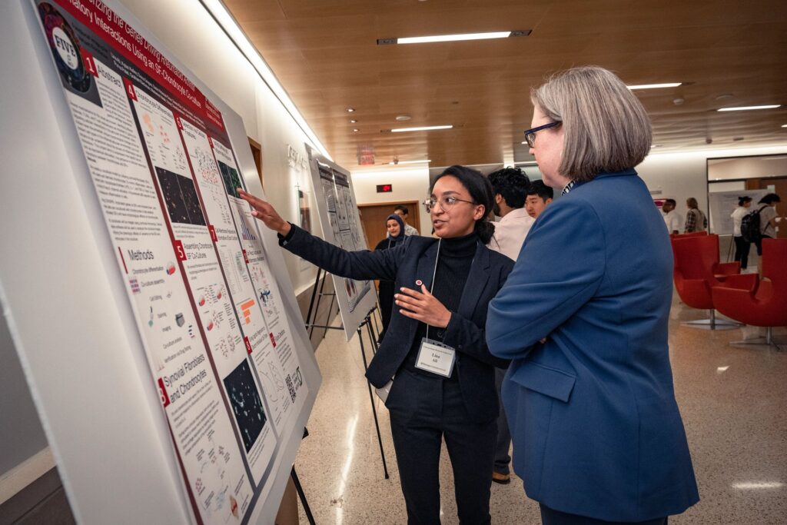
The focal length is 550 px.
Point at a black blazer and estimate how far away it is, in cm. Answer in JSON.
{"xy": [405, 327], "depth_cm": 164.0}
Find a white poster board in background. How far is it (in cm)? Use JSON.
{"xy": [342, 235], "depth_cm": 270.5}
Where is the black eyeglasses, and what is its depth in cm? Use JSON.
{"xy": [443, 203], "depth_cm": 165.0}
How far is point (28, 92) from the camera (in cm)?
77.6
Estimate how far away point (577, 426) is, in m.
1.128
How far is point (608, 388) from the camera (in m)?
1.113
